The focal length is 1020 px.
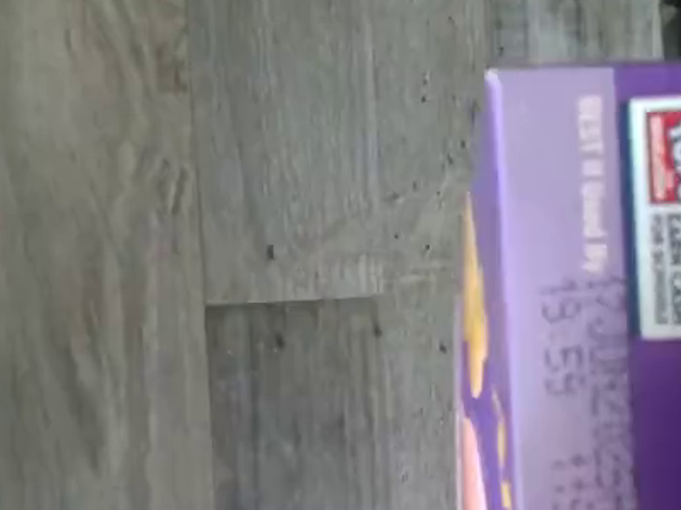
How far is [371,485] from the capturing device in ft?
1.561

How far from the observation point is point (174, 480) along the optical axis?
47.6 cm

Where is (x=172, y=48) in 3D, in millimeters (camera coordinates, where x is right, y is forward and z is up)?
(-78, 495, 96)

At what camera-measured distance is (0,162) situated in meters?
0.491

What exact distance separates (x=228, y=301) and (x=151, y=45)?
0.409ft

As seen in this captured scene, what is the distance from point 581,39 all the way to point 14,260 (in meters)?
0.287

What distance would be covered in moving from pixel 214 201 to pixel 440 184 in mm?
107

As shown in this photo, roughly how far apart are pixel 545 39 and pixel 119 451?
0.917ft

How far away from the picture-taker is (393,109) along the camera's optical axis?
0.492 metres

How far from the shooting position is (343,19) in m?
0.496

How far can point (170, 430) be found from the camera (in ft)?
1.570

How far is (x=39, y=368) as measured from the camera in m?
0.482

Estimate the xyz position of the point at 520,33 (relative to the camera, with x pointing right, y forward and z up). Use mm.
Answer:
(87, 496, 106)

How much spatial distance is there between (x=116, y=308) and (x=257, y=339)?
6.6 centimetres

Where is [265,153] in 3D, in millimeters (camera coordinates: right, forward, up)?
(-35, 491, 47)

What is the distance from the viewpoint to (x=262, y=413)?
47.9 centimetres

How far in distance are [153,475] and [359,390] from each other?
0.102 metres

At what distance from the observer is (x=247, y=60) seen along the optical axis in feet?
1.623
